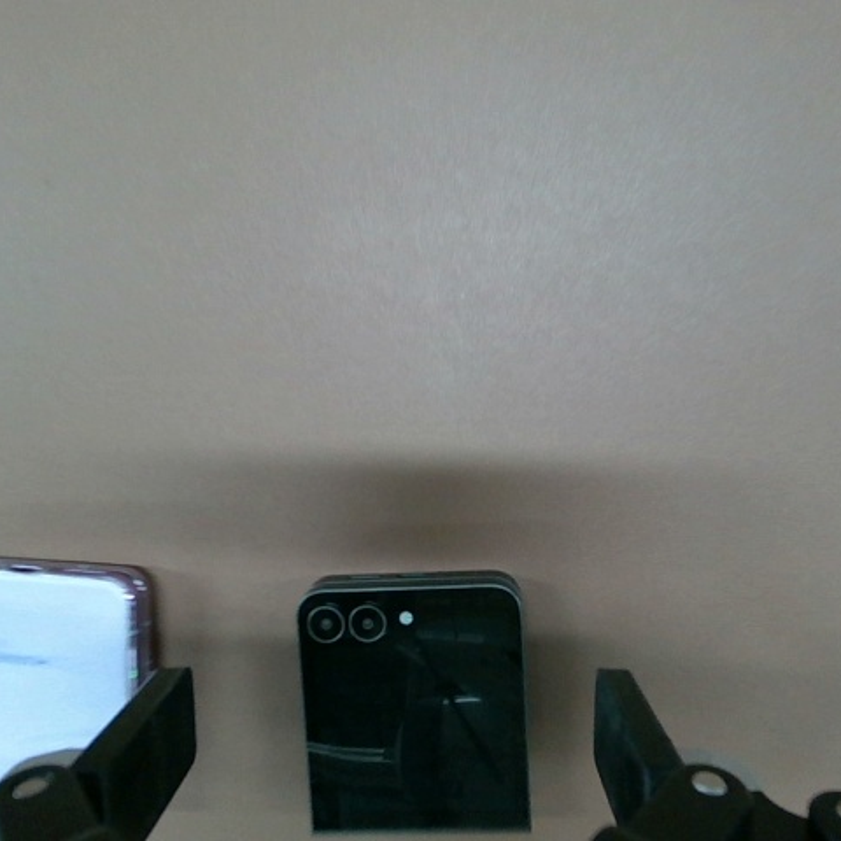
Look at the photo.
Prompt: When shrinking the frame from the left edge only, which survives the crop longest, the small black phone at <416, 719> or the pale lavender phone at <21, 673>?
Response: the small black phone

Prompt: After a horizontal flip of the image, would the small black phone at <416, 719> sit on the right side of the pale lavender phone at <21, 673>?
Response: no

